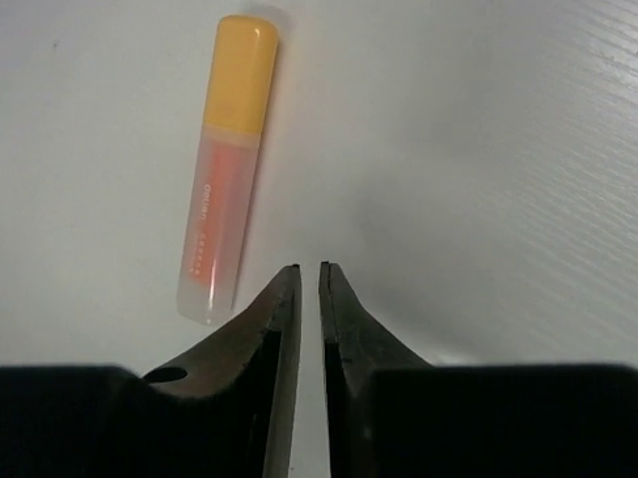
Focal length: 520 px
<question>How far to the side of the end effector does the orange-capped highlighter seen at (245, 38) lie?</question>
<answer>2.4 centimeters to the left</answer>
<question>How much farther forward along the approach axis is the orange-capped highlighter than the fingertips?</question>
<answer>8.2 centimeters</answer>
